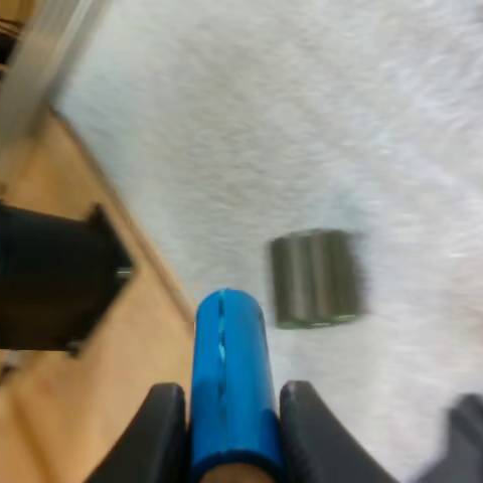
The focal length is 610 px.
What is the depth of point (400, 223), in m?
0.284
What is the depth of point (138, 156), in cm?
44.0
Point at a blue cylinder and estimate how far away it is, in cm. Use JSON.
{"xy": [232, 413], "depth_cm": 10.0}
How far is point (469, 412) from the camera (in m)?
0.242
